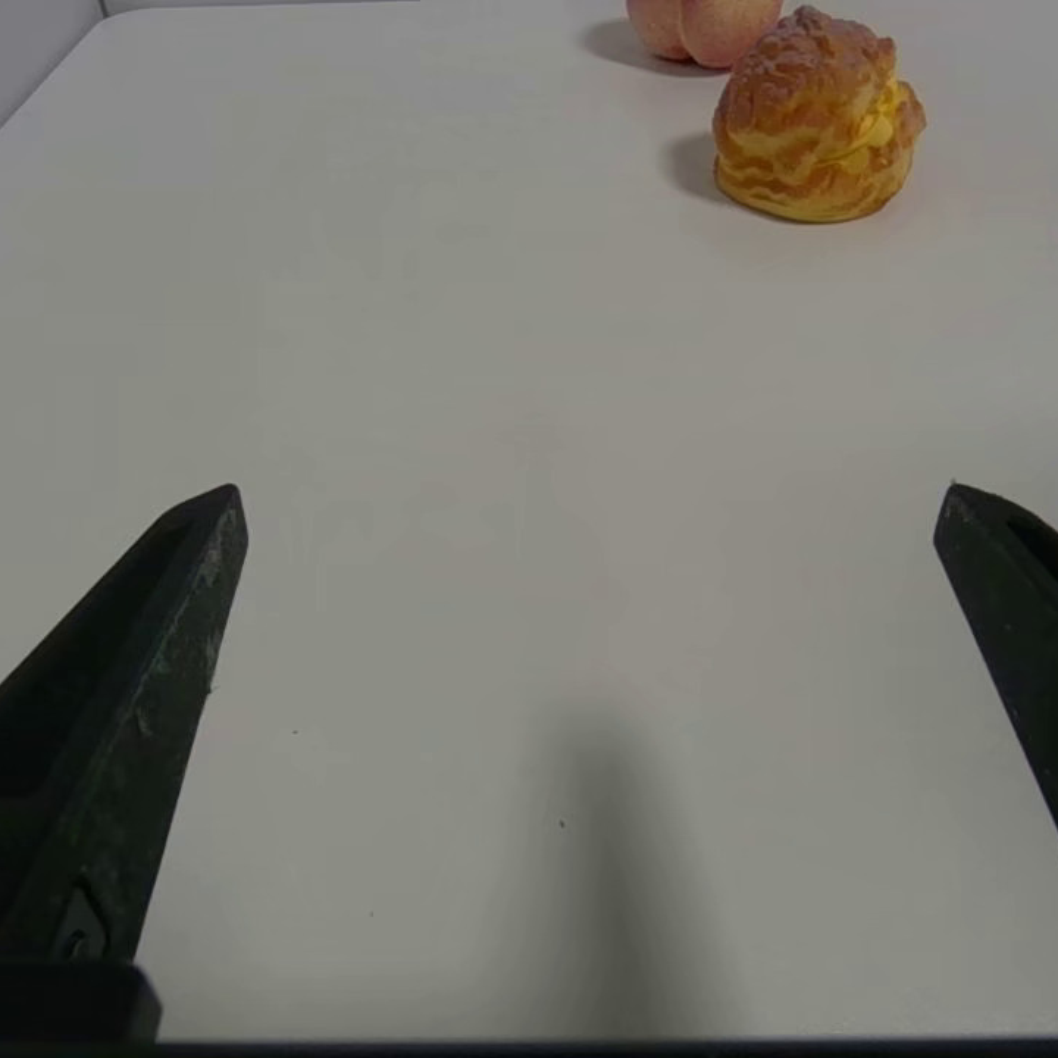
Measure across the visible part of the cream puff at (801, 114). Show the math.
Actual size ≈ 7.1 cm
Endpoints: (725, 89), (914, 153)
Apparent size = √((914 - 725)² + (153 - 89)²) = 200 px
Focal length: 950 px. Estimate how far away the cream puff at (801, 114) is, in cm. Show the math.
Distance from the camera = focal length × actual size / apparent size = 950 × 7.1 / 200 = 33.7 cm
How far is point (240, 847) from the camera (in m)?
0.188
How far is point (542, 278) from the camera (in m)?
0.332
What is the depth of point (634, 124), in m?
0.420
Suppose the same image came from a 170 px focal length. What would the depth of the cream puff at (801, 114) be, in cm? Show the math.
Distance from the camera = focal length × actual size / apparent size = 170 × 7.1 / 200 = 6.0 cm
